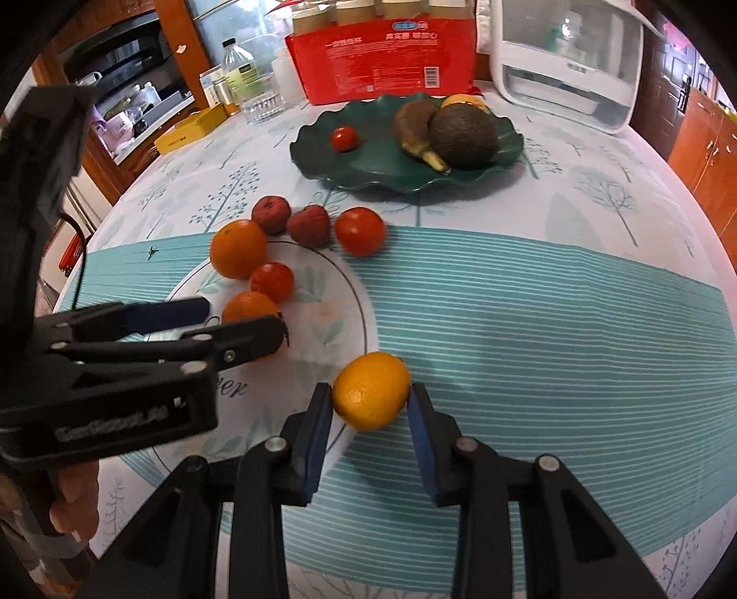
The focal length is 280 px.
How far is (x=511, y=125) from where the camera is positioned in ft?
0.734

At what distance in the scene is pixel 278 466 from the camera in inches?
2.84

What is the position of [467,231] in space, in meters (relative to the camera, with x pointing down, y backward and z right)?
(-0.061, -0.189, 0.071)

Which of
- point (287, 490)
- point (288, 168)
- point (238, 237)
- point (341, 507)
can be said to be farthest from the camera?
point (288, 168)

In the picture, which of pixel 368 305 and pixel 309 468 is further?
pixel 368 305

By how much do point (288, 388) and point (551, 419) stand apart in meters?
0.149

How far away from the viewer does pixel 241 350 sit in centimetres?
10.7

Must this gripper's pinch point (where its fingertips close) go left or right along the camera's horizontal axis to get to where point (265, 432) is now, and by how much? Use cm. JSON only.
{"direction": "left", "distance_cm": 6.0}

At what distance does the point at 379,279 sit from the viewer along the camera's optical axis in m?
0.180

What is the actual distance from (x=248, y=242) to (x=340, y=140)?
0.157m

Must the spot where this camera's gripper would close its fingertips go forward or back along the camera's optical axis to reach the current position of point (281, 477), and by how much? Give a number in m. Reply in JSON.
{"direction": "back", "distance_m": 0.060}

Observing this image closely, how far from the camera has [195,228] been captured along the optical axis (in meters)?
0.251

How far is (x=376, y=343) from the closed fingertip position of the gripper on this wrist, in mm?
37

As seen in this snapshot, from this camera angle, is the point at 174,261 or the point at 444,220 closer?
the point at 444,220

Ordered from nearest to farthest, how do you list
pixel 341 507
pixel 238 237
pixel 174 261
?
pixel 341 507 → pixel 238 237 → pixel 174 261

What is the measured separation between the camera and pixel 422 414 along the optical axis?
0.096 metres

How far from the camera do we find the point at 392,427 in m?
0.135

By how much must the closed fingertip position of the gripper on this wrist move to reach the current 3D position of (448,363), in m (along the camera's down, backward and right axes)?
(-0.011, -0.018, 0.041)

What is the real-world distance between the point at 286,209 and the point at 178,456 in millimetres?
198

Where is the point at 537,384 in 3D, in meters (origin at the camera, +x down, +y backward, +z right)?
(0.037, -0.132, 0.092)

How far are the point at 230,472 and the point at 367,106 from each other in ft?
1.315

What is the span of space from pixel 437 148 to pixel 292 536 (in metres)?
0.295

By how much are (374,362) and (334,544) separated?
9.9 centimetres

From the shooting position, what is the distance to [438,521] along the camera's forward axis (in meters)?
0.108

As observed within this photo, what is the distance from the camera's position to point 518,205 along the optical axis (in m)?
0.197

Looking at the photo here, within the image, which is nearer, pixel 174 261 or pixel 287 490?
pixel 287 490

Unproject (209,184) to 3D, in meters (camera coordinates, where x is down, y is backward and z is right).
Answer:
(-0.174, -0.297, -0.211)
